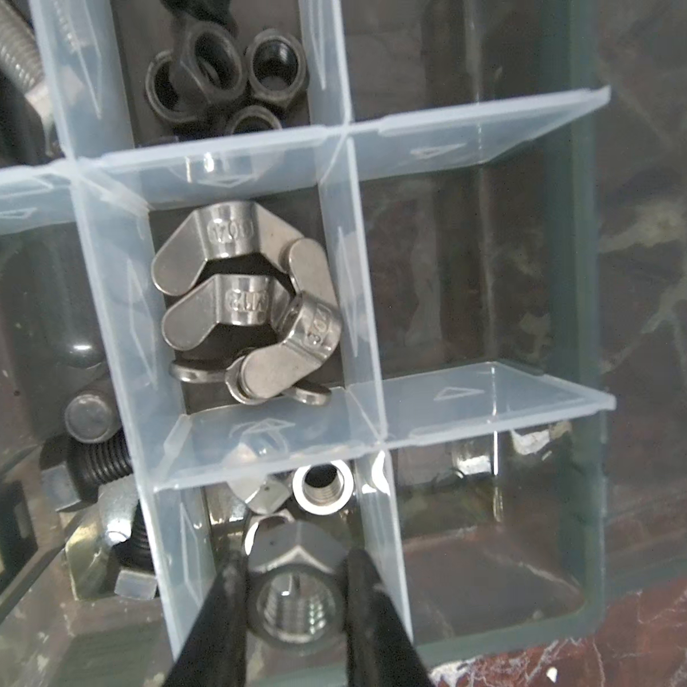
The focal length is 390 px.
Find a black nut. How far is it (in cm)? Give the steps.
Location: (208, 63)
Opposite edges: (169, 66), (243, 66)
Apparent size = 243 − 169 = 74 px
Physical size ≈ 2.3 cm
Distance from the camera = focal length × physical size / apparent size = 390 × 2.3 / 74 = 12.1 cm
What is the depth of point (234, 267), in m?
0.137
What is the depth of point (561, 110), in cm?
9.3
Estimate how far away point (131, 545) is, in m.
0.139
